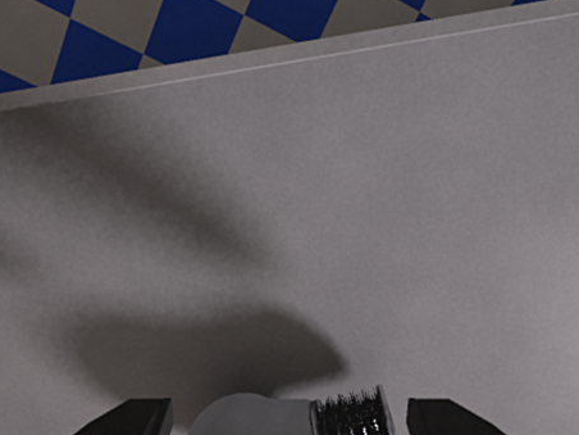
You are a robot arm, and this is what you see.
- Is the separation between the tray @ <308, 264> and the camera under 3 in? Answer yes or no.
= no
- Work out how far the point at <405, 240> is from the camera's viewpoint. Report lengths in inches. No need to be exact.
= 4
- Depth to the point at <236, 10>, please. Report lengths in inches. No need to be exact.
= 4
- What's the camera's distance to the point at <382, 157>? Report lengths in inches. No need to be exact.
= 4
